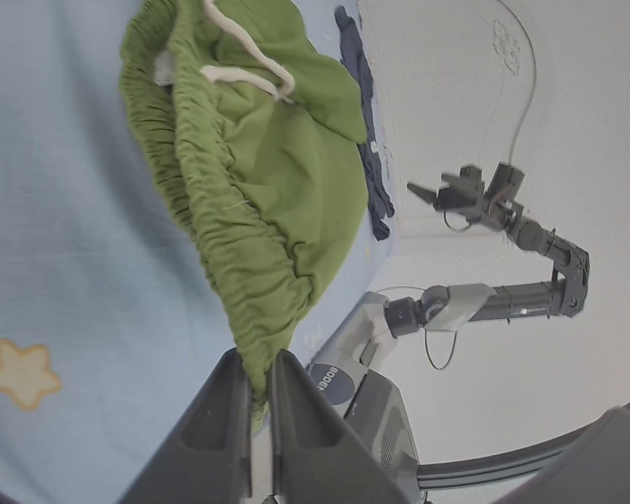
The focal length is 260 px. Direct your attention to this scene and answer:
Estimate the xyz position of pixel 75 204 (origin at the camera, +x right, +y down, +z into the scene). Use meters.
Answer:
(-0.115, -0.020, 0.090)

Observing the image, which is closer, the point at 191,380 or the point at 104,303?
the point at 104,303

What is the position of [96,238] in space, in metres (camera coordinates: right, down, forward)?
(-0.110, -0.003, 0.102)

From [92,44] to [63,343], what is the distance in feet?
0.54

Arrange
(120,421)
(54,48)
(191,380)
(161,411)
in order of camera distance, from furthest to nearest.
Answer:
1. (191,380)
2. (161,411)
3. (120,421)
4. (54,48)

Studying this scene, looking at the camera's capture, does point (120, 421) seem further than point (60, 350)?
Yes

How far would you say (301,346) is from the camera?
31.9 cm

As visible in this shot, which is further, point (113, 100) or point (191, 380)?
point (191, 380)

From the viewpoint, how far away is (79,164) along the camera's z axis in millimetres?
89

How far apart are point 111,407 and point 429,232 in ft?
3.37

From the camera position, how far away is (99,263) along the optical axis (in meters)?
0.10

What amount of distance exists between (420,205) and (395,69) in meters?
0.54

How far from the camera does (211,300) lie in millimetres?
180

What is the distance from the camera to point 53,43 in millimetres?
59

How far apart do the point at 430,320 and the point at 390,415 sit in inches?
11.23

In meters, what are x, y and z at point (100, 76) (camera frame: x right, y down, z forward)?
(-0.115, -0.095, 0.090)

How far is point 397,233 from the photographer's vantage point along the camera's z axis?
3.314ft

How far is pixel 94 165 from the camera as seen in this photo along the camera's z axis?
0.318 feet

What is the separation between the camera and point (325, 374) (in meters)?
0.34

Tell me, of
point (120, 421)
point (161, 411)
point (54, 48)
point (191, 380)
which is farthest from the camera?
point (191, 380)

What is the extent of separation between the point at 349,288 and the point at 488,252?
691mm

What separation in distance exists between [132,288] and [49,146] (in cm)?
8.8

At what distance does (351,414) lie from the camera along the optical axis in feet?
0.92
